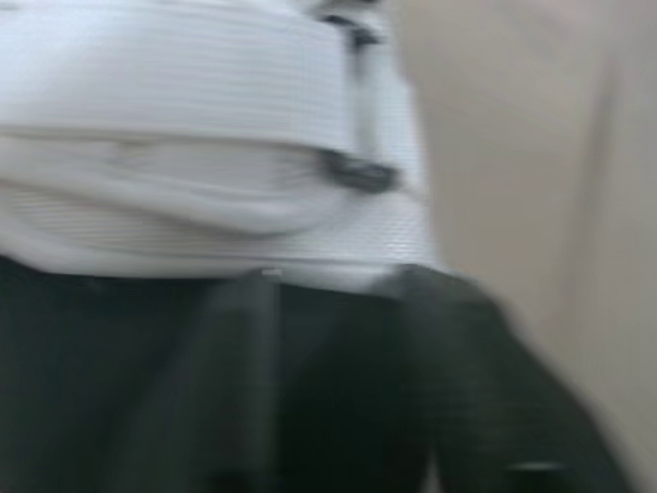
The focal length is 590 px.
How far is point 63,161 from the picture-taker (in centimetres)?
8.5

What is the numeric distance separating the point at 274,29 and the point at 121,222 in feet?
0.130

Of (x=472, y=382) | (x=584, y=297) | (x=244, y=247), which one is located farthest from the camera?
(x=584, y=297)

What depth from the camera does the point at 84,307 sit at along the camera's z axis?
0.276ft

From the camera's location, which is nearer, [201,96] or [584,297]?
[201,96]

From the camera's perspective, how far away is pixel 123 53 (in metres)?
0.088

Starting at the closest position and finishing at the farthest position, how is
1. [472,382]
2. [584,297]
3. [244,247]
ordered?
[472,382] < [244,247] < [584,297]

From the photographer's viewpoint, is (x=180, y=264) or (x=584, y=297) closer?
(x=180, y=264)

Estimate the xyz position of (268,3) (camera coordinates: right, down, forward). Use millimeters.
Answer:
(-11, -43, 105)

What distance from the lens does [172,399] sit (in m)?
0.065

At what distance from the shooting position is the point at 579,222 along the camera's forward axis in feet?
0.499

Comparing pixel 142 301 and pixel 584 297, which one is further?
pixel 584 297

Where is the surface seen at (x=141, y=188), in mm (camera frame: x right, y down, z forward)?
(-28, -9, 86)

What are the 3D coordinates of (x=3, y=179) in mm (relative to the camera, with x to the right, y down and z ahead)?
(-48, -10, 84)

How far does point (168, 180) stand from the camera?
88mm

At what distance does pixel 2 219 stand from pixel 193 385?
0.043 m

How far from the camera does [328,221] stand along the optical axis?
10.0 cm

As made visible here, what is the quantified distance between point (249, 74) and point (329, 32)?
18mm

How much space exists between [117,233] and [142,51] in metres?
0.028

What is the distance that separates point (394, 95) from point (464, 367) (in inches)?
2.40

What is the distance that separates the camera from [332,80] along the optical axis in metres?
0.099

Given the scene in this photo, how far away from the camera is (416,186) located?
0.366ft
